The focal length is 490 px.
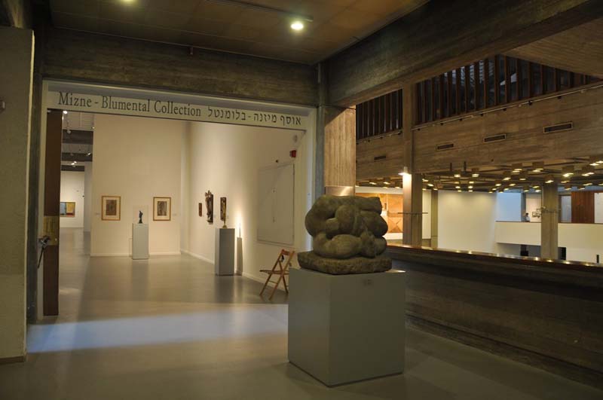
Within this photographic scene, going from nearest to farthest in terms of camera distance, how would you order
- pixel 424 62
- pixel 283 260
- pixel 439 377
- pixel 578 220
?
pixel 439 377 → pixel 424 62 → pixel 283 260 → pixel 578 220

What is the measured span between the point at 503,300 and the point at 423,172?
25.5ft

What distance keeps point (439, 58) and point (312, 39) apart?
1.94 metres

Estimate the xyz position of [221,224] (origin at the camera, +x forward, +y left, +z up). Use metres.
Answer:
(13.53, 2.21, -0.66)

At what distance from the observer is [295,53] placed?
7117mm

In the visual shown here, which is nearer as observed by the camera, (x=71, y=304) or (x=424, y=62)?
(x=424, y=62)

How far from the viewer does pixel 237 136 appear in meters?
12.2

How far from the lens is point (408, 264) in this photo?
6.15 metres

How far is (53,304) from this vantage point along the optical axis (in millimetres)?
6648

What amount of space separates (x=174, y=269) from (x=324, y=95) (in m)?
7.02

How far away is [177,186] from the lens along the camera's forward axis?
1705 cm

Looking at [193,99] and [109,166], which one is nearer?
[193,99]

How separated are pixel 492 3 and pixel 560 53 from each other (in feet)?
4.39

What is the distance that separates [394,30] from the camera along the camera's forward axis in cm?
602

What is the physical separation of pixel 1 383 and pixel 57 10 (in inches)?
161

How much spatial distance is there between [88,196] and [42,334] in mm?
30120

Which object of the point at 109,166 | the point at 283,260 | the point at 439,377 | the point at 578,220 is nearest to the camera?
the point at 439,377

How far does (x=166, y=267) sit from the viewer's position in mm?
12992

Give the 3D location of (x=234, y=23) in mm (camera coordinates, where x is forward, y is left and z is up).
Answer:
(6070, 833, 2179)

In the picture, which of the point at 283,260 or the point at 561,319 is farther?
the point at 283,260

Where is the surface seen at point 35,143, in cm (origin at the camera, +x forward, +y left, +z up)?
(607, 329, 70)

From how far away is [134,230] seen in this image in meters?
14.9

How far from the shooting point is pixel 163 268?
12.6 metres
